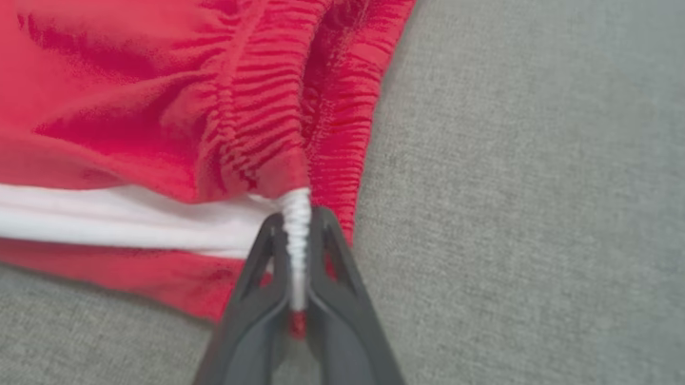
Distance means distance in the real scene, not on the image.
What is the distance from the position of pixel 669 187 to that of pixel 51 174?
175 millimetres

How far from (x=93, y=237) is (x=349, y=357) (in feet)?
0.278

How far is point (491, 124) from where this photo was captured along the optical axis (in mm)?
148

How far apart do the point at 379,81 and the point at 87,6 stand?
107mm

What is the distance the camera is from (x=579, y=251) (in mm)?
131

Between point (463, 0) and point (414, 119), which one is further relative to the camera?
point (463, 0)

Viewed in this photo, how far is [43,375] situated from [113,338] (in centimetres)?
2.0

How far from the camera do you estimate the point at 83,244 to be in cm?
12.3

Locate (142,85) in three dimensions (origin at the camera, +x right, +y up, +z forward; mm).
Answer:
(-56, 30, 123)

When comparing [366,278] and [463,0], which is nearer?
[366,278]

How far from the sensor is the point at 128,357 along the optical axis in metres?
0.119

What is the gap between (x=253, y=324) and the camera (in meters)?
0.072

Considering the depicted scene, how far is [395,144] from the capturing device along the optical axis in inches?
5.65

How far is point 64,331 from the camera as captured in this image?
0.121 metres

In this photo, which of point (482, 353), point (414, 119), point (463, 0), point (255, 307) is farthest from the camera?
point (463, 0)

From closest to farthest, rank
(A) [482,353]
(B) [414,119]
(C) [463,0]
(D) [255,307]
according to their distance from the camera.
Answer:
(D) [255,307], (A) [482,353], (B) [414,119], (C) [463,0]

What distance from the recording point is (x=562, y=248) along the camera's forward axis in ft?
0.428

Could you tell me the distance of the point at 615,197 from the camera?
0.138m

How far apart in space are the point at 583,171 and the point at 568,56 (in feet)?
0.156

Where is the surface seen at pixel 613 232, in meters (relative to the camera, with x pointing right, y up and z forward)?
(0.071, -0.010, 0.133)

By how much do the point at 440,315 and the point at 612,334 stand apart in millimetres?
40

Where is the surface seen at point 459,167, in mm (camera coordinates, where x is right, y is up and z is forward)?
(34, 7, 141)

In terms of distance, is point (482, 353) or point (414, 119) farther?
point (414, 119)
